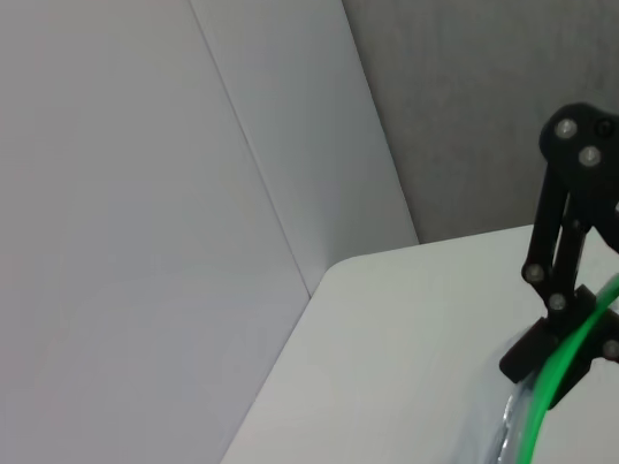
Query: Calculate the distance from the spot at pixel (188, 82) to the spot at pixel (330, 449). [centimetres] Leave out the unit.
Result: 31.1
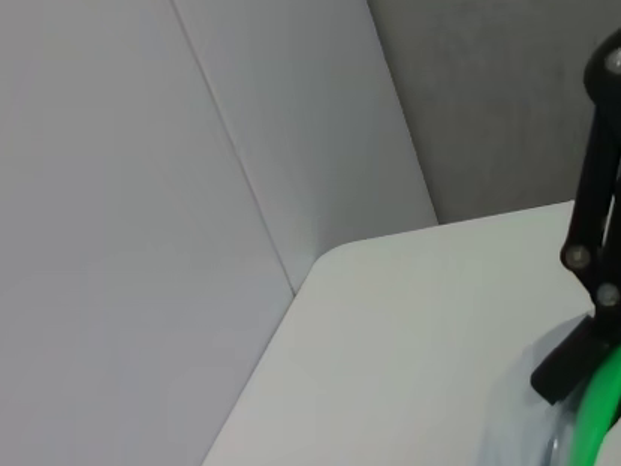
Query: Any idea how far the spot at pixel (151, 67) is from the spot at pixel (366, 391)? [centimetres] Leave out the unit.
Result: 24.4
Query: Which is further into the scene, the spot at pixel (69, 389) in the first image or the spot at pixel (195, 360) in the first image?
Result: spot at pixel (195, 360) in the first image
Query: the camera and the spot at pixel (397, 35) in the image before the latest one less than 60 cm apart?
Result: No.
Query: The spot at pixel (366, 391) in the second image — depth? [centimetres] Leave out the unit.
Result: 56.3
